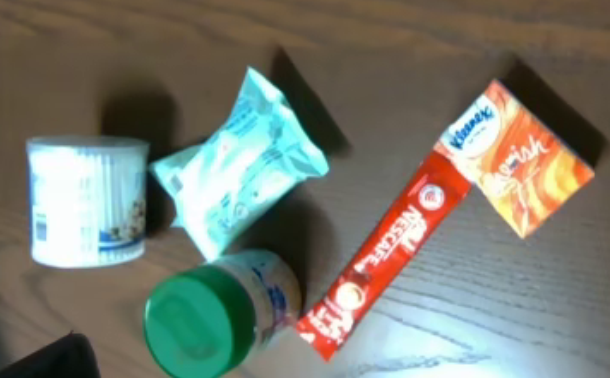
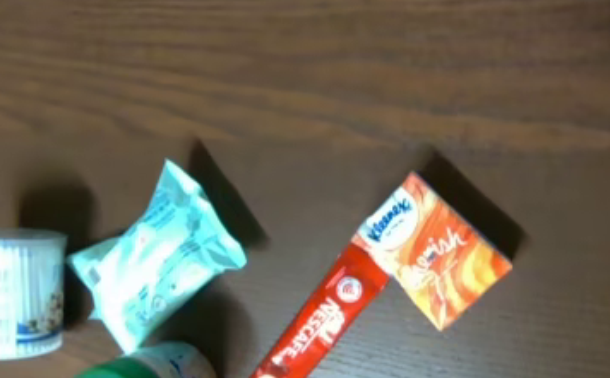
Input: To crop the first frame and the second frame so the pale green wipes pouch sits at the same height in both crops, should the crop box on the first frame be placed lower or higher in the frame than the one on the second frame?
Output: higher
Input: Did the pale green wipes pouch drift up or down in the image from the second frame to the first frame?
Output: up
